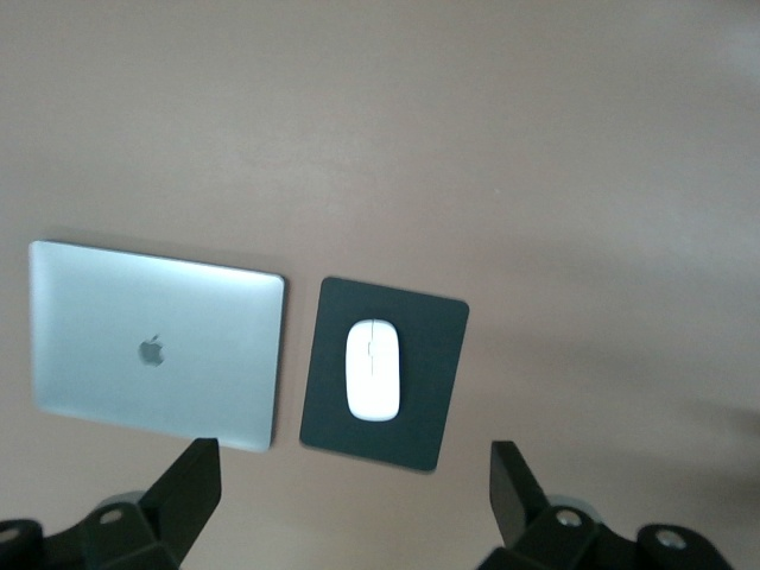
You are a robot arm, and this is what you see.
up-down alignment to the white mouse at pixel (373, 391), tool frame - down by 75 mm
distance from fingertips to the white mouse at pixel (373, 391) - 334 mm
